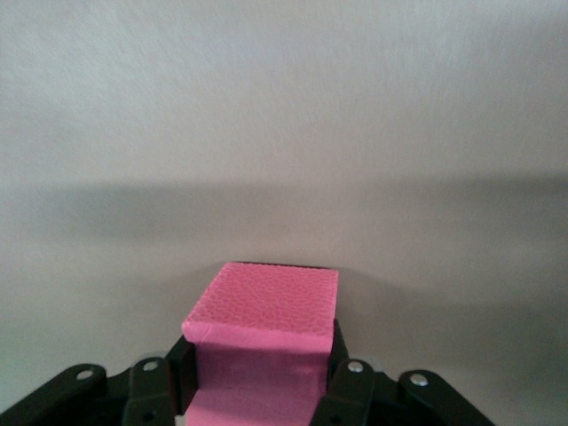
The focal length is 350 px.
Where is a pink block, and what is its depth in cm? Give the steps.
Position in the image: (259, 326)
Endpoints: (194, 342), (330, 351)
Apparent size = √((330 - 194)² + (351 - 342)²) = 136 px
Actual size ≈ 5.1 cm
Distance from the camera = focal length · actual size / apparent size = 350 · 5.1 / 136 = 13.1 cm
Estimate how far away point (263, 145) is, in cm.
16.7
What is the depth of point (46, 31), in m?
0.163
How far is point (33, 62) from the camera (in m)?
0.168
